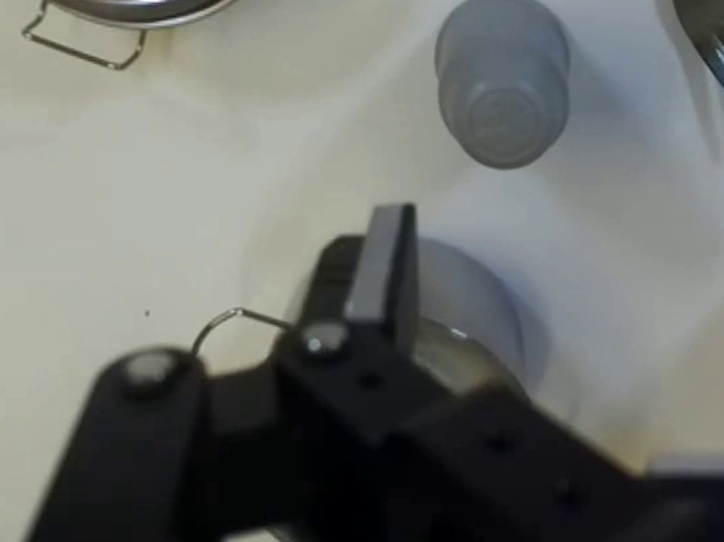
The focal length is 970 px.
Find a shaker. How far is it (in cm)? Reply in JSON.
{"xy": [502, 49], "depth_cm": 26.9}
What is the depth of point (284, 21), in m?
0.321
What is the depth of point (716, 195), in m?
0.339
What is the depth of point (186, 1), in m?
0.287
